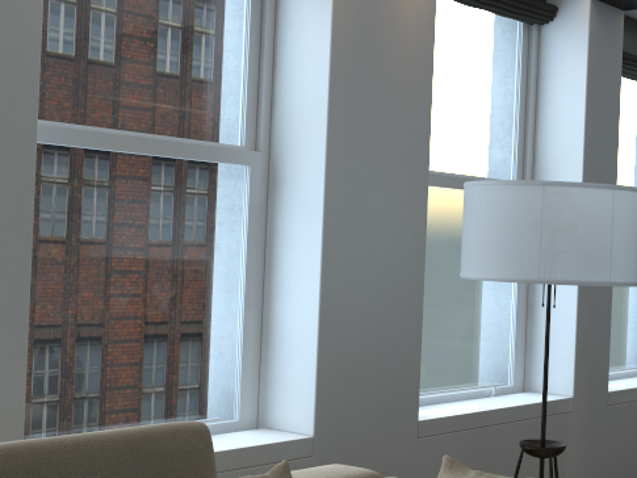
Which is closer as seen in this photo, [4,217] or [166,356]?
[4,217]

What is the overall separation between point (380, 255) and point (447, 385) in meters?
1.24

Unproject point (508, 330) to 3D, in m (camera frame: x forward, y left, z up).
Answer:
(6.44, -1.06, -0.51)

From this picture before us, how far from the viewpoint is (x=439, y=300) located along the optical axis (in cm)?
595

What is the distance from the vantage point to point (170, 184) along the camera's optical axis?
4648mm

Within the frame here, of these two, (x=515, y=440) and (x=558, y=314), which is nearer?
(x=515, y=440)

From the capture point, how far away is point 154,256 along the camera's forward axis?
4.60 meters

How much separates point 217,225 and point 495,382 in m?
2.23

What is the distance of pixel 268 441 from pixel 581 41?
3.05 metres

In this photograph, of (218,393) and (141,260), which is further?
(218,393)

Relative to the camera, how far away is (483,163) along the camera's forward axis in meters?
6.27

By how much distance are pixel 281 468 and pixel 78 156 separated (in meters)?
1.51

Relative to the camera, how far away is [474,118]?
620 centimetres

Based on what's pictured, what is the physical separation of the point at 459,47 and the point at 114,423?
2.76 meters

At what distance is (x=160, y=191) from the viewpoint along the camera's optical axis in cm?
461

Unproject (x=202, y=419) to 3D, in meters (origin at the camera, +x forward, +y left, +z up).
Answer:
(4.81, 0.46, -0.73)

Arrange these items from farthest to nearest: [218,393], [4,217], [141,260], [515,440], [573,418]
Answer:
1. [573,418]
2. [515,440]
3. [218,393]
4. [141,260]
5. [4,217]

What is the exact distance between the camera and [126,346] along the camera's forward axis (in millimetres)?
4519

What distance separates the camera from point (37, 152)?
166 inches

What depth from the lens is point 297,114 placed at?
492 centimetres

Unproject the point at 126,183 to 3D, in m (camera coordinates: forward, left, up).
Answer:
(4.49, 0.72, 0.21)

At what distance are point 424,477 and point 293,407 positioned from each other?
0.86 meters

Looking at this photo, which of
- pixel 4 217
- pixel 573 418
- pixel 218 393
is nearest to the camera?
pixel 4 217
